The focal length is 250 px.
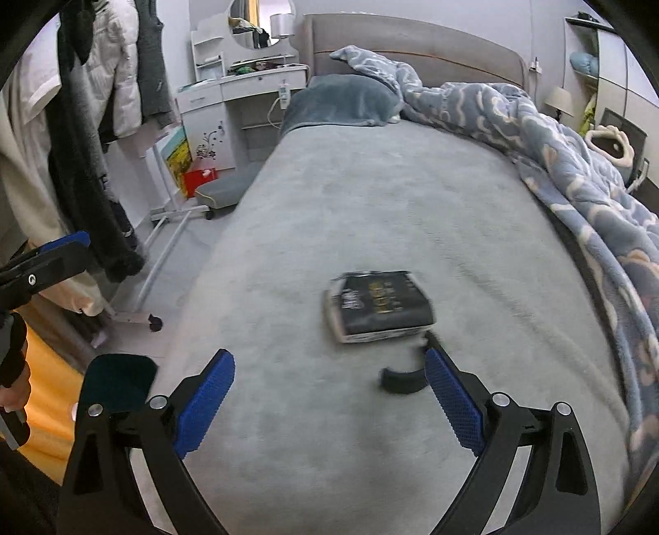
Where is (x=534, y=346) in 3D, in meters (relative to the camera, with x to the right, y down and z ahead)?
(0.176, 0.059, 0.157)

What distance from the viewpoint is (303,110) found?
2.333 feet

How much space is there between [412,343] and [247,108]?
1731 mm

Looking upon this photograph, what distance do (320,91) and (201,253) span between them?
0.782 meters

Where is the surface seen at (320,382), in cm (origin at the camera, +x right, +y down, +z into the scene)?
(-0.6, 7.0, 15.7)

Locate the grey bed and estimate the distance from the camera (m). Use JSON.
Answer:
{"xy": [370, 213], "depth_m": 0.296}

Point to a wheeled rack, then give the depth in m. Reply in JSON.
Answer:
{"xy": [164, 259], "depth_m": 0.939}

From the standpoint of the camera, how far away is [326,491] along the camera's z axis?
105 millimetres

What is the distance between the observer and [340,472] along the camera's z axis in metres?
0.114

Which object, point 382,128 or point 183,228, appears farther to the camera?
point 183,228

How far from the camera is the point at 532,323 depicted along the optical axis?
0.171 metres

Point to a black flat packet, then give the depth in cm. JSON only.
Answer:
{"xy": [378, 305], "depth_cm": 17.4}

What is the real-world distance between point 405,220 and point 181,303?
31.20 inches

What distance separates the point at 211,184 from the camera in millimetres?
1170

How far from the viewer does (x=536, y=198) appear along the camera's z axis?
352mm

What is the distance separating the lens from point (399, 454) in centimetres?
11.9

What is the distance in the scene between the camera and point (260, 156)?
1605 millimetres

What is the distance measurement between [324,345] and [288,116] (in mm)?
846

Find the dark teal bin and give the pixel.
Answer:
[117, 383]

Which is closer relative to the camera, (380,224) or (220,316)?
(220,316)

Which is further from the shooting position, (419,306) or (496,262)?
(496,262)
